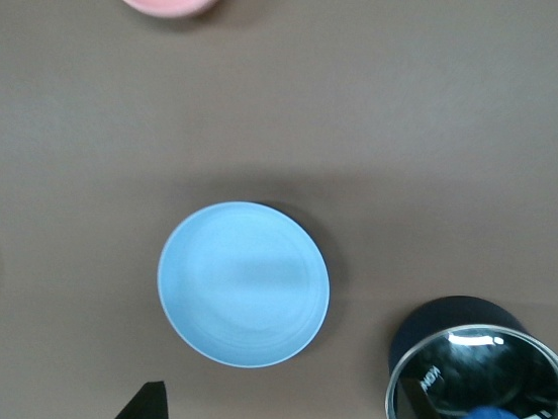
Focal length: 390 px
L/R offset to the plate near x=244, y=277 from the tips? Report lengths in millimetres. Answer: Roughly 63 mm to the left for the plate near x=244, y=277.
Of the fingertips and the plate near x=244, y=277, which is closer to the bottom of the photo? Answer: The fingertips are nearer the bottom of the photo than the plate near x=244, y=277.
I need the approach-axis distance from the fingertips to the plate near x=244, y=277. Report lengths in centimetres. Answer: 30.3 cm from the fingertips.
